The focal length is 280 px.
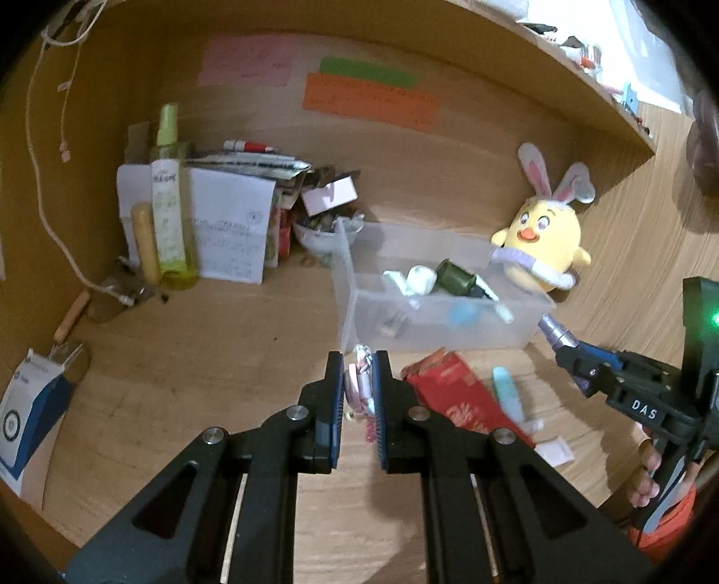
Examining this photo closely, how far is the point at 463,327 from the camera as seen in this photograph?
27.0 centimetres

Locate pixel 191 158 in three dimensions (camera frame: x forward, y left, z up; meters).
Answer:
(0.269, 0.209, 0.165)

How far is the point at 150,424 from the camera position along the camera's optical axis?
0.15 m

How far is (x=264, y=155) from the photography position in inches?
13.11

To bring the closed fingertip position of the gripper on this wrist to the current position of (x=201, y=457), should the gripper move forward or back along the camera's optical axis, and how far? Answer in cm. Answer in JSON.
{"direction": "back", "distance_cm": 8.0}

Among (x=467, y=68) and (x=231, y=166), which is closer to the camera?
(x=231, y=166)

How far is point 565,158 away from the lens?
1.352 feet

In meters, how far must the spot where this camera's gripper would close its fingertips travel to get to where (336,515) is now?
0.12

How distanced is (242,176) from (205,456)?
27.5 cm

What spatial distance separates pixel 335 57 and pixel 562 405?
55.8 centimetres

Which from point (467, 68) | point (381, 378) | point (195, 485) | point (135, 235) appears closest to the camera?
point (195, 485)

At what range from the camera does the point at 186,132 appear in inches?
12.72

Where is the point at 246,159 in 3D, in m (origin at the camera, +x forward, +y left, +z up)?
(0.300, 0.142, 0.166)

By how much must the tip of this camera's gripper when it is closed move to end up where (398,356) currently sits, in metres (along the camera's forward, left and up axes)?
(0.145, -0.040, -0.032)

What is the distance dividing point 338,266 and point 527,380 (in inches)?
10.32

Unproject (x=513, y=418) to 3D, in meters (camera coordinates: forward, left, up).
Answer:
(0.213, -0.146, -0.121)

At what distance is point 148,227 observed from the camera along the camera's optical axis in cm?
23.8

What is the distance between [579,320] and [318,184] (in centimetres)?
51.2

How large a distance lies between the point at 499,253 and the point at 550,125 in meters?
0.31

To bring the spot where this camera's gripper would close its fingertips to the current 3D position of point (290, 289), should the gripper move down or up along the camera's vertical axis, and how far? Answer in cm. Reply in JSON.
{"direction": "up", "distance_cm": 3.7}

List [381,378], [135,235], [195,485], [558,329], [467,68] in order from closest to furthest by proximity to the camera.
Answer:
[195,485], [381,378], [558,329], [135,235], [467,68]

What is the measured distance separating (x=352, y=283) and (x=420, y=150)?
305 mm

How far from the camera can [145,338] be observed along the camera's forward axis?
0.721ft

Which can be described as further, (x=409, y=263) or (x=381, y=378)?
(x=409, y=263)

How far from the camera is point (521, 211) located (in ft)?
1.43

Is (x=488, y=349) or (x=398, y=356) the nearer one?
(x=398, y=356)

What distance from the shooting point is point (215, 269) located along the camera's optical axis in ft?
1.05
